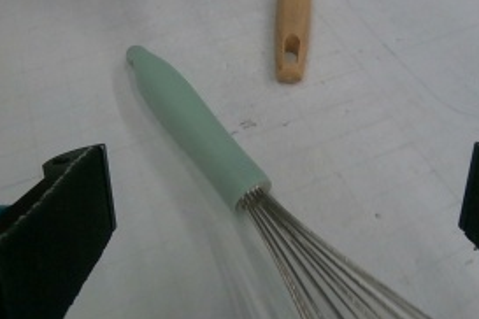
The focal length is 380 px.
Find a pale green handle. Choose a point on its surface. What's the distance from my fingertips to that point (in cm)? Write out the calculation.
Where the fingertips would meet: at (276, 165), depth ≈ 11.2 cm
Pale green handle: at (192, 125), depth ≈ 19.7 cm
Forward = object depth - fingertip depth = 19.7 - 11.2 = 8.5 cm
Right of the fingertips ≈ -3.7 cm
Down from the fingertips ≈ -1.6 cm
Straight-line distance = √(forward² + right² + down²) = √(8.5² + (-3.7)² + (-1.6)²) = 9.4 cm
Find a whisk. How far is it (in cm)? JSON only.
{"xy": [358, 318], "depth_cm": 16.0}
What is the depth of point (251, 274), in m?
0.170
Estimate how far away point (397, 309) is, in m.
0.162
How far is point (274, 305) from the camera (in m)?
0.162
